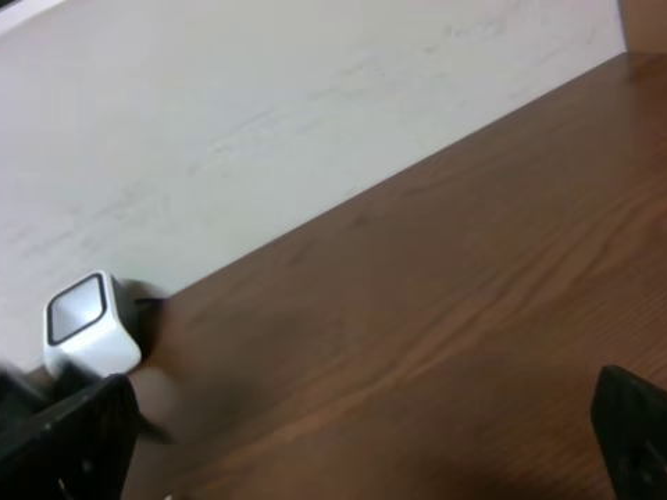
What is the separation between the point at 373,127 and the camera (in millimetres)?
577

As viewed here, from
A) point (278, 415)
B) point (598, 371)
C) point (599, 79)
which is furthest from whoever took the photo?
point (599, 79)

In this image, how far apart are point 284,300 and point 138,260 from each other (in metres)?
0.236

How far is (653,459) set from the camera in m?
0.077

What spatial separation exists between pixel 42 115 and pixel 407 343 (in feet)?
1.544

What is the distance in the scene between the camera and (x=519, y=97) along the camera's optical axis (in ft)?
1.952

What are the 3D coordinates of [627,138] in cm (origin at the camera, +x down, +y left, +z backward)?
(-11.2, -29.3, -43.0)

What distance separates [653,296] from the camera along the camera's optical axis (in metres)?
0.276

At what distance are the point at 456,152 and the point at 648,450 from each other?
1.777 ft

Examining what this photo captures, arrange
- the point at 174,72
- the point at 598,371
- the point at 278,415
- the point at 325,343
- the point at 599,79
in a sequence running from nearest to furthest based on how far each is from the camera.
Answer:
the point at 598,371
the point at 278,415
the point at 325,343
the point at 174,72
the point at 599,79

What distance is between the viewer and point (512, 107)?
1.966ft

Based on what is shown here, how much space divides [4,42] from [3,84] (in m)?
0.042

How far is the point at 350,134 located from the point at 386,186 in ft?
0.270

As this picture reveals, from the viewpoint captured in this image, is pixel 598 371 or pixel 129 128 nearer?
pixel 598 371

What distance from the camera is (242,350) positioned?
44.1 cm

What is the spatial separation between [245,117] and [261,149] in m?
0.043

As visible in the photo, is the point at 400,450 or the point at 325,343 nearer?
the point at 400,450

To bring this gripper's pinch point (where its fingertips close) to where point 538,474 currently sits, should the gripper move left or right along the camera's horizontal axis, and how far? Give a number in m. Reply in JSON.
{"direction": "right", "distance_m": 0.101}

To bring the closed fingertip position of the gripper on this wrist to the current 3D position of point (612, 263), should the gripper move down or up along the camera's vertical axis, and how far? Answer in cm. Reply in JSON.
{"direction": "up", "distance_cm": 2.5}

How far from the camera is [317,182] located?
59.5 cm

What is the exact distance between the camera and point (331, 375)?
35.5 centimetres

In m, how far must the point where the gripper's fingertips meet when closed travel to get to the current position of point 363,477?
0.207

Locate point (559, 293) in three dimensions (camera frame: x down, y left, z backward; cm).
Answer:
(3.1, -16.3, -31.4)

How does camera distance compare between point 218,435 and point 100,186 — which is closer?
point 218,435

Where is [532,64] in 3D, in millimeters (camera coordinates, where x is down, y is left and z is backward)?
(-246, -265, -579)

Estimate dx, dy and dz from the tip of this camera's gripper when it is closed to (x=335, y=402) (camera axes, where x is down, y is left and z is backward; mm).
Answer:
(77, 3, -238)

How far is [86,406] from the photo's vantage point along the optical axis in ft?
0.273
